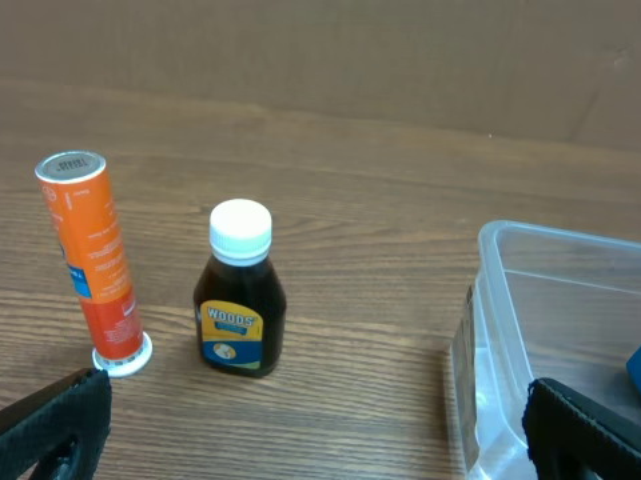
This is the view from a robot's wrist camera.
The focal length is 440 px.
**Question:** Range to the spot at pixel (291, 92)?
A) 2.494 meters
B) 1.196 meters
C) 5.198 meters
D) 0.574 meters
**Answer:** D

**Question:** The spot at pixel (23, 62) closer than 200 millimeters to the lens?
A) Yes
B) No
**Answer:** B

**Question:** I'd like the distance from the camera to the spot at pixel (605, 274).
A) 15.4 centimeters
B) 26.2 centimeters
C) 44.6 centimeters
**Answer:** B

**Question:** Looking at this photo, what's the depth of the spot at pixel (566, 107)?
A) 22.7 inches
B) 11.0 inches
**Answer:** A

